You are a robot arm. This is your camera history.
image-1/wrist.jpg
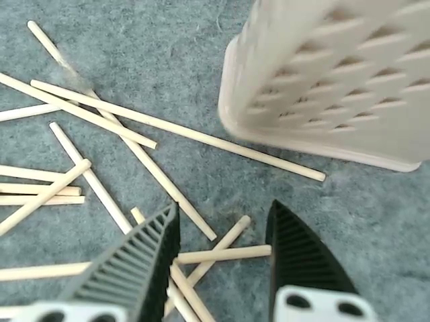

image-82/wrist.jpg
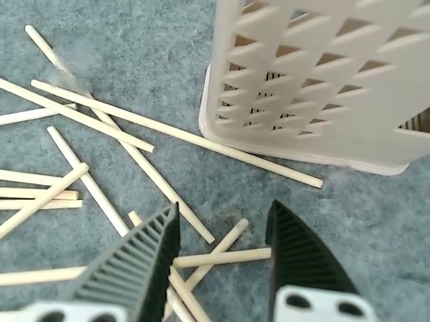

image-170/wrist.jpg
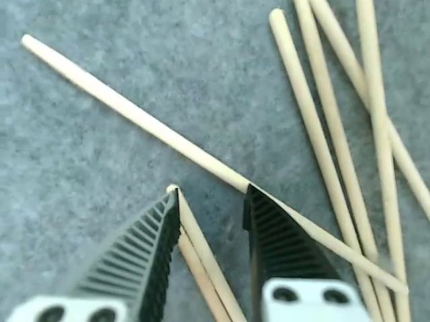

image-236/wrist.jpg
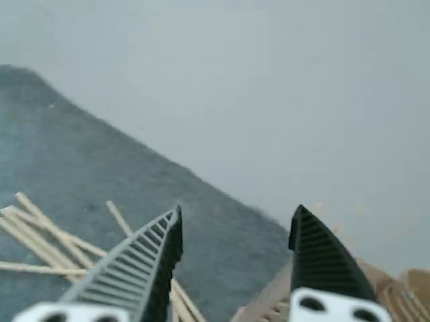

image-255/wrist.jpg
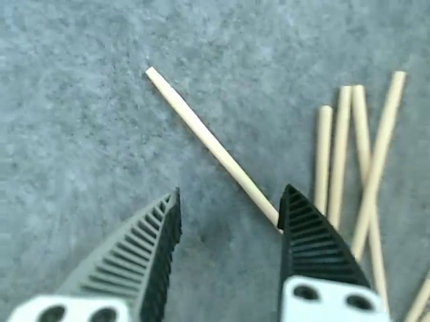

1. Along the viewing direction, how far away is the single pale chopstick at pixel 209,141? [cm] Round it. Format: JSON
{"result_cm": 14}
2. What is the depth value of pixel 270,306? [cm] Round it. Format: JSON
{"result_cm": 18}
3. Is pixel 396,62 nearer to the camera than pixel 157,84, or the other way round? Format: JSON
{"result": "pixel 157,84"}
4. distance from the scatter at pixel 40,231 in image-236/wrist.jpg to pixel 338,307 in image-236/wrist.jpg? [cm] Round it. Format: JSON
{"result_cm": 37}
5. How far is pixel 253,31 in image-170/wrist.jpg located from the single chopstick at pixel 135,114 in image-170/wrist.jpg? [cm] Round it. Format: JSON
{"result_cm": 6}
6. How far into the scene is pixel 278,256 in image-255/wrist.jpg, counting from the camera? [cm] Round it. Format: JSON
{"result_cm": 17}
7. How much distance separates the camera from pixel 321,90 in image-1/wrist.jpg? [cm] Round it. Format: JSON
{"result_cm": 14}
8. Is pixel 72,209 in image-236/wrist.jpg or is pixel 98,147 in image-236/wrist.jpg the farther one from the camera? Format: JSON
{"result": "pixel 98,147 in image-236/wrist.jpg"}
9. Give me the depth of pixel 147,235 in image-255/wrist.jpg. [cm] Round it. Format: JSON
{"result_cm": 10}
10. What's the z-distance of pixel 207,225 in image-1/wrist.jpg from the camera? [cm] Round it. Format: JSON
{"result_cm": 19}
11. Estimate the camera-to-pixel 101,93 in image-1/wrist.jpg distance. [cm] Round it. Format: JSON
{"result_cm": 21}
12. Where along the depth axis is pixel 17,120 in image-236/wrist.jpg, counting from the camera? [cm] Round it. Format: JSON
{"result_cm": 51}
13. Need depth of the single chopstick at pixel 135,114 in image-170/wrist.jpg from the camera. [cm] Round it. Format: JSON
{"result_cm": 12}
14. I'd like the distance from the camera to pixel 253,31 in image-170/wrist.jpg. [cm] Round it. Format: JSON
{"result_cm": 12}
